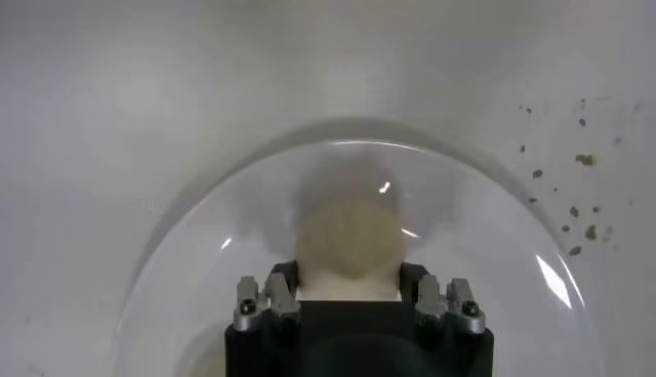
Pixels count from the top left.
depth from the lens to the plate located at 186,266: 9 inches
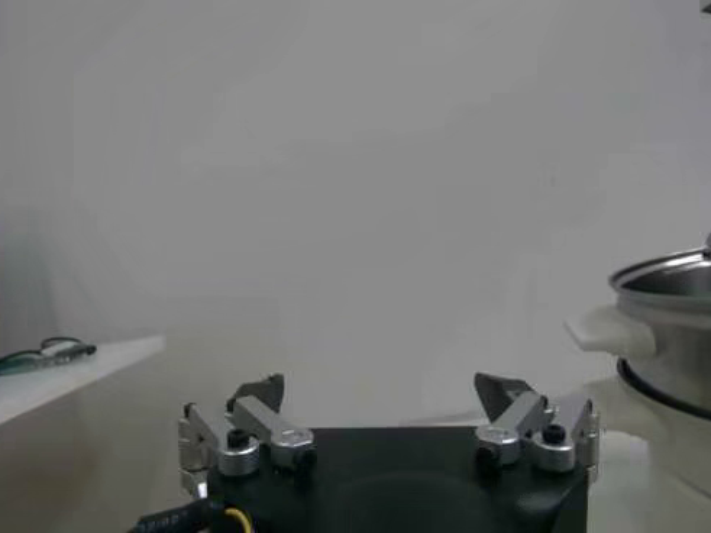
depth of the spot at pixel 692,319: 11 inches
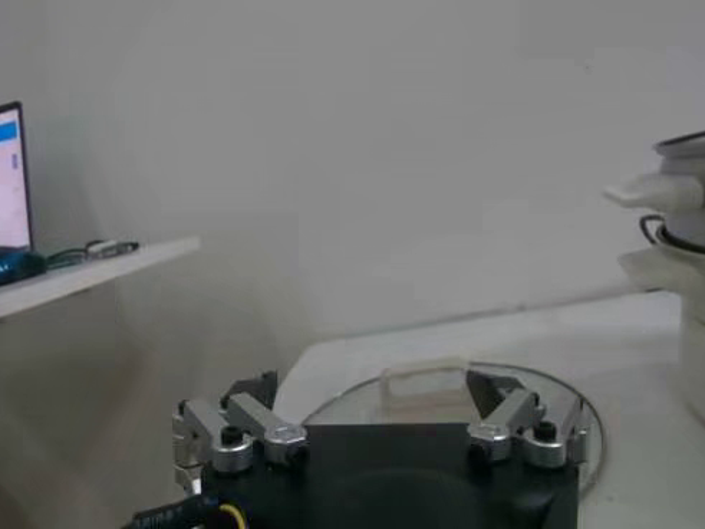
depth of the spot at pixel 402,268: 30 inches
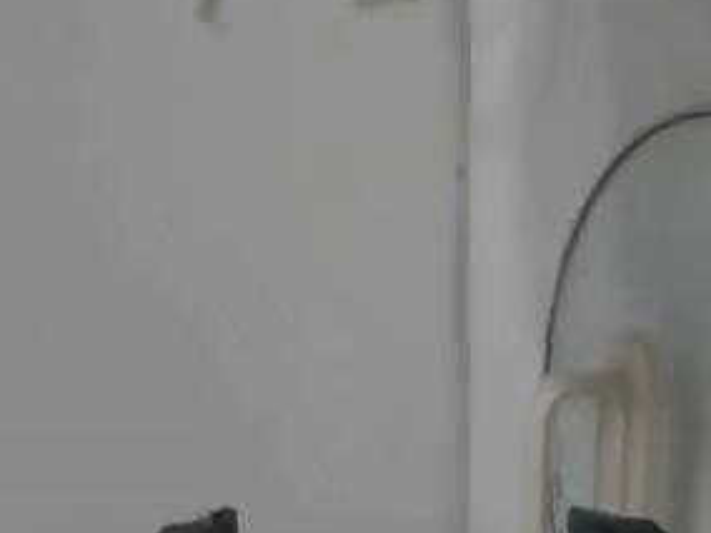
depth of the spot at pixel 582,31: 18 inches
